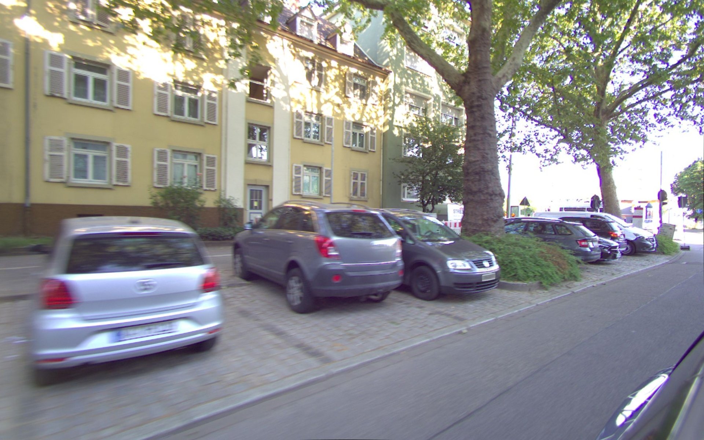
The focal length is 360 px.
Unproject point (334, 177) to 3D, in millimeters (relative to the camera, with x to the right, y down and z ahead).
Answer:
(-751, -2147, 21270)

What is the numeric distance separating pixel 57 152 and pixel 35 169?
2.99ft

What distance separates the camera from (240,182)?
57.1 feet

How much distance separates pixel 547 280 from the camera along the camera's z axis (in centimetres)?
830

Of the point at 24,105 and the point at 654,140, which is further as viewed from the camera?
the point at 654,140

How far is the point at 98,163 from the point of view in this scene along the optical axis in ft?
47.1

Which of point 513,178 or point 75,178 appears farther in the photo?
point 513,178

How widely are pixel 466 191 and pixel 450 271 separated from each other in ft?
14.2

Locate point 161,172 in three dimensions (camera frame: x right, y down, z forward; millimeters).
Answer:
(-7810, -1773, 15341)

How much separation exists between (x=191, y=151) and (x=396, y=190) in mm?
12790

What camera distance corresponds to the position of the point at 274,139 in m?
18.6

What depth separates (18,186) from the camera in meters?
12.5

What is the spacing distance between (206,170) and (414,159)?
40.4 ft

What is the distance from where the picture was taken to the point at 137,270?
335 cm

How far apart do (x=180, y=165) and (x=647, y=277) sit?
17.2 meters

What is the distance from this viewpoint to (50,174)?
42.7ft

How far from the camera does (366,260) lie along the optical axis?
5.52m

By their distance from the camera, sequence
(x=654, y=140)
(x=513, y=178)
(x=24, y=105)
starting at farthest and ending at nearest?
1. (x=513, y=178)
2. (x=654, y=140)
3. (x=24, y=105)

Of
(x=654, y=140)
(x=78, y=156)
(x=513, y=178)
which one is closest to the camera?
(x=78, y=156)

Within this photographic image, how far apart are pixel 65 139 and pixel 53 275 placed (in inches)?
519

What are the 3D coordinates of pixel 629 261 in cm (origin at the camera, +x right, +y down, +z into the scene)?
(1048, 162, 1350)

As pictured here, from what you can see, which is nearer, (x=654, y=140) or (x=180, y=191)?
(x=180, y=191)

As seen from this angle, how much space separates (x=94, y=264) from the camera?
3.18 m
